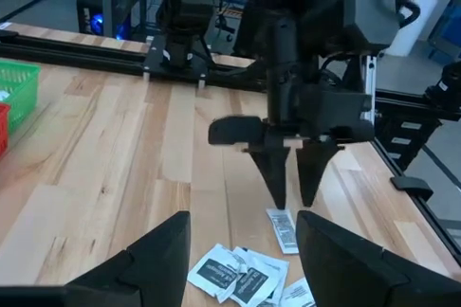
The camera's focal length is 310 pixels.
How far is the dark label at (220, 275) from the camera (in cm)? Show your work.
Real size ≈ 3.2 cm
Endpoints: (203, 264), (231, 282)
Size in the image = √((231 - 203)² + (282 - 264)²) = 33 px
Distance from the camera = focal length · real size / size in the image = 310 · 3.2 / 33 = 30.1 cm
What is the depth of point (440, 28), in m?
3.827
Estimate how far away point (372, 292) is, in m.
0.064
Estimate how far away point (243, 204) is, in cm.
37.8
